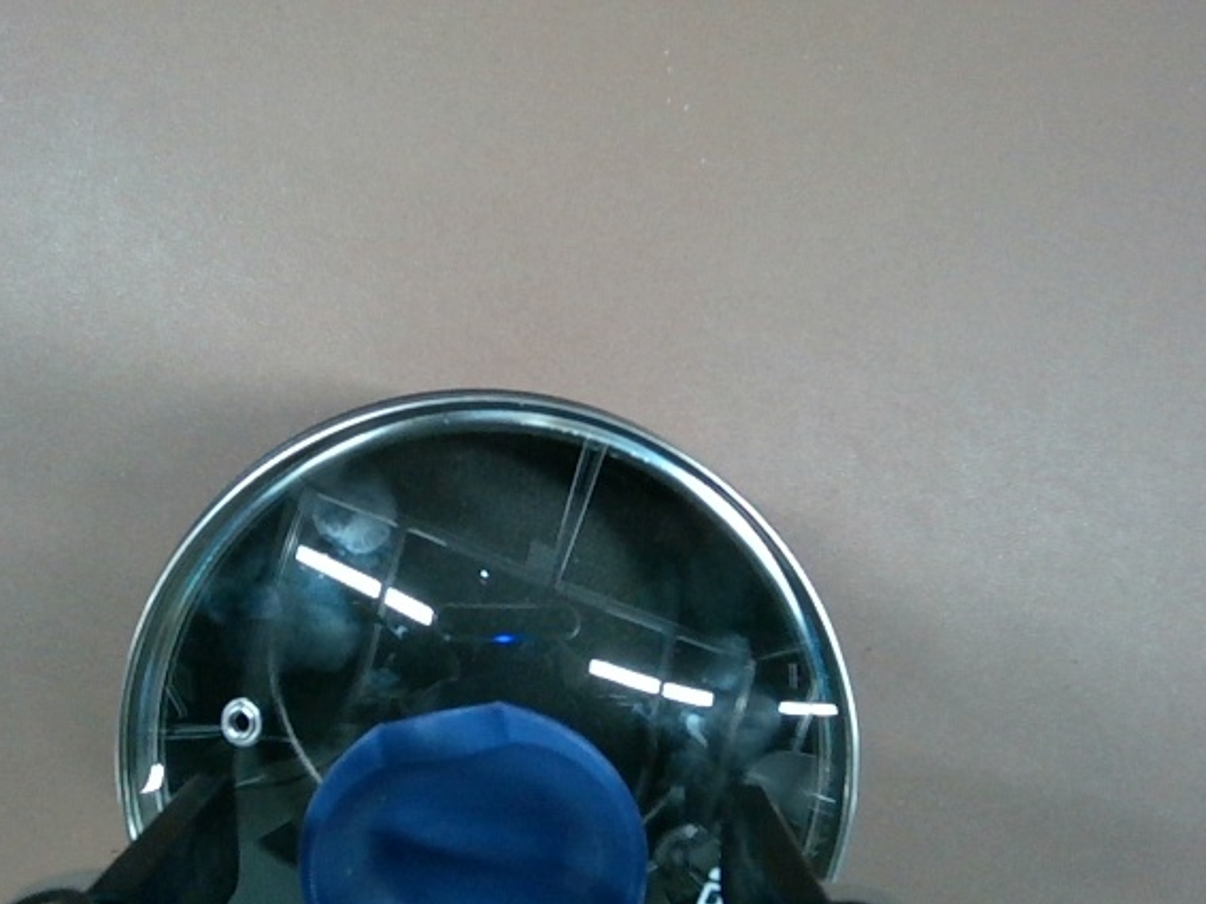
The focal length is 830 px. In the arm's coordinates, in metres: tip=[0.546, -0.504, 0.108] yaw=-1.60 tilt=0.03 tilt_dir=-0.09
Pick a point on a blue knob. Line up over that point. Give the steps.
Blue knob: pixel (475, 860)
Spot straight below the gripper: (480, 831)
Gap right in the picture ≈ 0.001 m
Gap up in the picture ≈ 0.003 m
Picture right, in the arm's axes = (cos(yaw), sin(yaw)) = (cos(-1.60), sin(-1.60)) = (-0.029, -1.000)
Picture up, in the arm's axes = (-sin(yaw), cos(yaw)) = (1.000, -0.029)
Move = gap right × picture right + gap up × picture up = 0.001 × (-0.029, -1.000) + 0.003 × (1.000, -0.029) = (0.003, -0.001) m
Target = tip + move = (0.546, -0.504) + (0.003, -0.001) = (0.549, -0.505) m
Distance to move = √(0.003² + (-0.001)²) = 0.003 m
Already lined up (within 0.02 m)? 0.003 < 0.02, so yes
